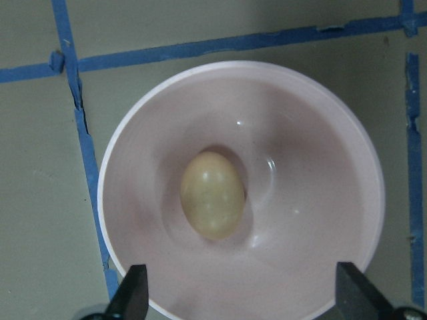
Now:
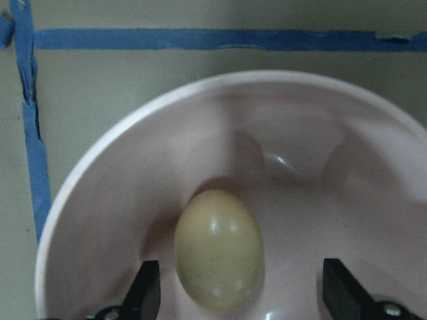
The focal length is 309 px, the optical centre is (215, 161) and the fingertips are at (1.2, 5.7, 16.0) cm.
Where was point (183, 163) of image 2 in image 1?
[185, 137]
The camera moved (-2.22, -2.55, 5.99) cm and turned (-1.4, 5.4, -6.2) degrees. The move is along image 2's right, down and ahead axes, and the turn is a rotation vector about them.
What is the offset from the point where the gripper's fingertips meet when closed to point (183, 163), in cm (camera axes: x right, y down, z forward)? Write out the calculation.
In image 1: (185, 137)
Lens distortion: small
Without the rotation = (185, 137) rotated by (1.4, -5.4, 6.2) degrees = (158, 124)
Shift in y = 124 - 163 = -39 px
Pixels from centre = 124 - 161 = -37 px
Depth = (focal length * move down - pixels from centre * move ahead) / shift = (309 * (-2.55) - (-37) * 5.99) / (-39) = (-787.95 - (-221.63)) / (-39) = -566.32 / (-39) = 14.5 cm
Right of the camera = (x - centre x) * depth / focal length = (183 - 215) * 14.5 / 309 = -1.5 cm
Down from the camera = (y - centre y) * depth / focal length = (163 - 161) * 14.5 / 309 = 0.1 cm
Offset = (right, down, depth) - fingertips = (-1.5, 0.1, 14.5) - (1.2, 5.7, 16.0) = (-2.7, -5.6, -1.5) cm
Would the fingertips close on that exact spot? no
